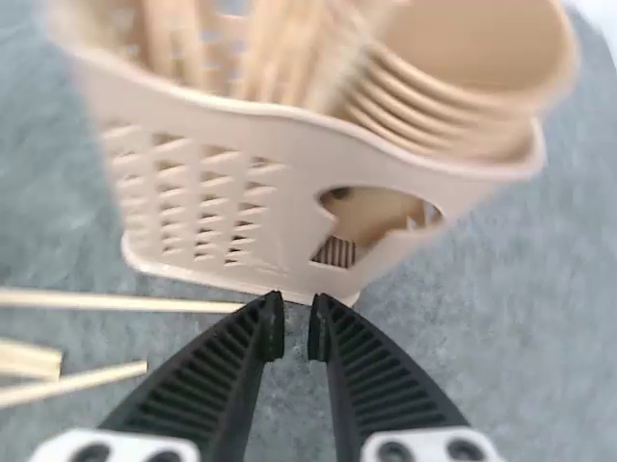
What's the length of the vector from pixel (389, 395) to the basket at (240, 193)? 9.5 cm.
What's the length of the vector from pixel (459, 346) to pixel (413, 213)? 14.5 cm.
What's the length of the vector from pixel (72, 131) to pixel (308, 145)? 20.7 cm.
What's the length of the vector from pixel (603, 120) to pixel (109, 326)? 45.9 cm.
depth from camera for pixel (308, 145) 13.0 cm.
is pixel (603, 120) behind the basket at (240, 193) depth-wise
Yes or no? Yes.
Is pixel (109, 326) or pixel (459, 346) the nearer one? Pixel (109, 326).
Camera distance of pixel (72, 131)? 27.0 cm.
